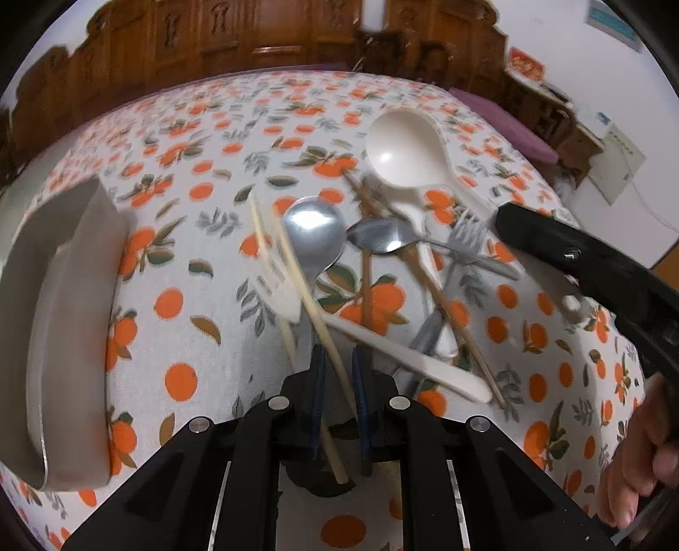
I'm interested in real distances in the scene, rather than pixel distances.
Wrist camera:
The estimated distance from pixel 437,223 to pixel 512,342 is 4.2 inches.
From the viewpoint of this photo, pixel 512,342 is 5.7 inches away.
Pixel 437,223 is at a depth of 7.5 inches.
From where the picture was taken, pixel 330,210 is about 6.0 inches away.
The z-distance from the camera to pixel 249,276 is 5.9 inches.
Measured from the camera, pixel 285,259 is 6.1 inches away.
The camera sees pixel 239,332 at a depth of 5.2 inches.
